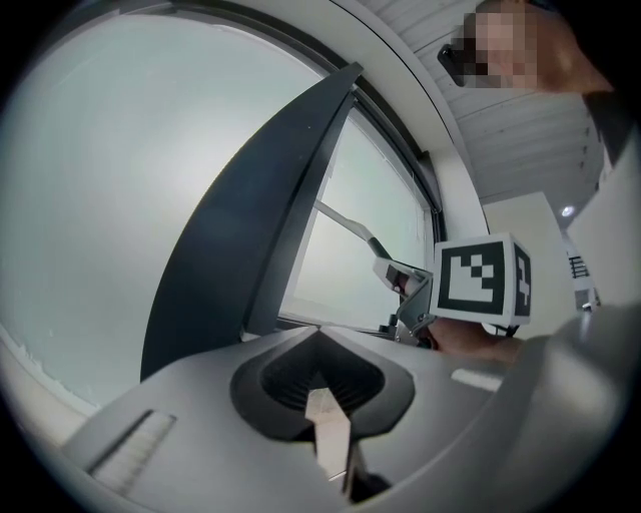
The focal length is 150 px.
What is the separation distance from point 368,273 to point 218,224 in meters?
0.37

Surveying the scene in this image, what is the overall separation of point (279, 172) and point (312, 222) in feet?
0.53

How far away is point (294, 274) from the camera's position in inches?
10.69

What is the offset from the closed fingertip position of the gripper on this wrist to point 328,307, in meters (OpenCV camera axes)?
(0.010, 0.054, 0.196)

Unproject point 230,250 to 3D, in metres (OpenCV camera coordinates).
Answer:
(-0.074, -0.004, 0.117)

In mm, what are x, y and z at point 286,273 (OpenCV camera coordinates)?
(-38, 21, 174)

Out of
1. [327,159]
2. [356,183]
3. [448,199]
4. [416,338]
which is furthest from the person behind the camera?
[448,199]

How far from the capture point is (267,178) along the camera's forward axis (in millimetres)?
144

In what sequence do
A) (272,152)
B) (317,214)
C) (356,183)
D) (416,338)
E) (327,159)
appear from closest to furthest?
(416,338) → (272,152) → (327,159) → (317,214) → (356,183)

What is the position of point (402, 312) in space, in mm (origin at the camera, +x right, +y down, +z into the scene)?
(81, 55, 132)

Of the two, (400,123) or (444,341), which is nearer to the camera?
(444,341)

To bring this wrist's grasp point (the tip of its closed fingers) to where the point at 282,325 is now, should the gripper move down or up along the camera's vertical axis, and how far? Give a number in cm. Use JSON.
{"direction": "down", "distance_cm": 4.0}

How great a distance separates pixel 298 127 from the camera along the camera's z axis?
178 millimetres

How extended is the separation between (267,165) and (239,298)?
13.7 cm

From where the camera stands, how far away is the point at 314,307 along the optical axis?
0.944 ft

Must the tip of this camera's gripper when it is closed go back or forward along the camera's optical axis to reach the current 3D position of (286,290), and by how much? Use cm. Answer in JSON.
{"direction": "forward", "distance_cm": 14.8}

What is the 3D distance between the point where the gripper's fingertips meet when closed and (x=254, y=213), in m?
0.12

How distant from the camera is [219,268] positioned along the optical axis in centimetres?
11.0

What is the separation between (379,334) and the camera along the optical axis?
34.5cm

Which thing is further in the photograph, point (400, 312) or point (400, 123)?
point (400, 123)

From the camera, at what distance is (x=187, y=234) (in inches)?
3.82

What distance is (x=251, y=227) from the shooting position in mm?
130

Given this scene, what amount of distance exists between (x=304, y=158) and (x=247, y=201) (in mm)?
102

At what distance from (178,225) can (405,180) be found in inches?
34.73

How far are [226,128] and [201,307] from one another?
11.59 inches

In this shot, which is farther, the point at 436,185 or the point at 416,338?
the point at 436,185

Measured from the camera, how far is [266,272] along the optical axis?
0.525 feet
